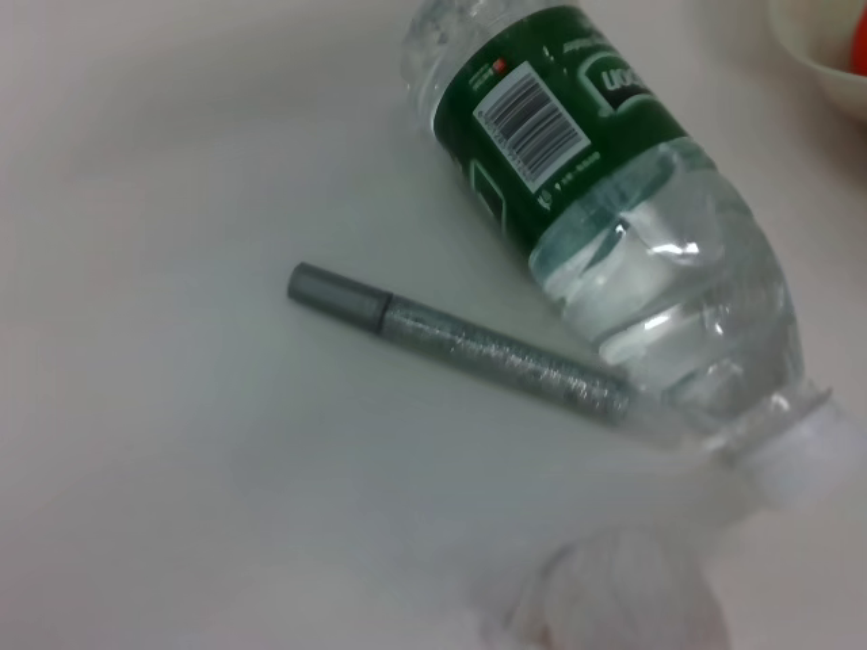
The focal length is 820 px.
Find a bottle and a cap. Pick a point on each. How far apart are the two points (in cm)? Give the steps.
Bottle: pixel (657, 264), depth ≈ 21.4 cm
Cap: pixel (805, 461), depth ≈ 20.8 cm
Offset in the image plane ≈ 6.1 cm
Depth offset = 21.4 − 20.8 = 0.6 cm
Total distance = √(offset in the image plane² + depth offset²) = √(6.1² + 0.6²) = 6.1 cm
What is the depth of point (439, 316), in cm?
25.3
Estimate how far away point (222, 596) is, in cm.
23.2
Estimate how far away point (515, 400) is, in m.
0.254
